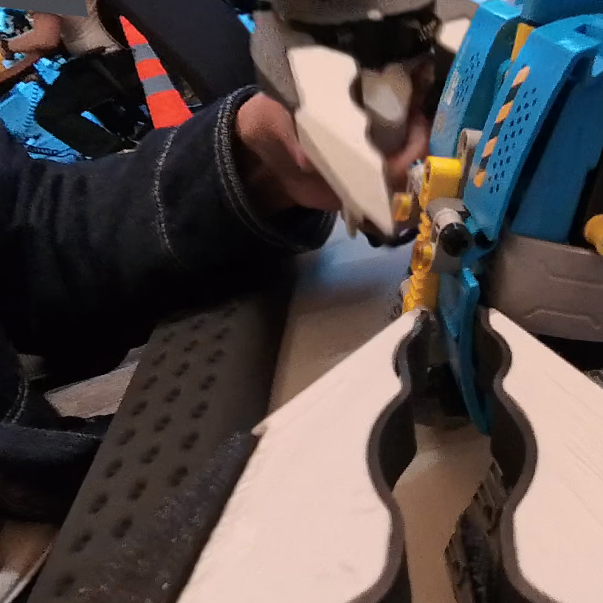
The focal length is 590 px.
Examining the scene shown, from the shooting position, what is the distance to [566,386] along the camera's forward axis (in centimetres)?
9.5

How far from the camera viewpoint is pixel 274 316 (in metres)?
0.396

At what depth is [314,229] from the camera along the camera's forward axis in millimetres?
420

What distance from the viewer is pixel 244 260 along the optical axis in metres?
0.433

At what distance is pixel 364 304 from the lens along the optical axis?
377 mm

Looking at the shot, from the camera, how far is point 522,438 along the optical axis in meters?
0.088

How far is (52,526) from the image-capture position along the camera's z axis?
0.453 metres

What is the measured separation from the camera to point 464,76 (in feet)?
0.526

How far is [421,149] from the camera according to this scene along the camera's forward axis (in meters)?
0.289
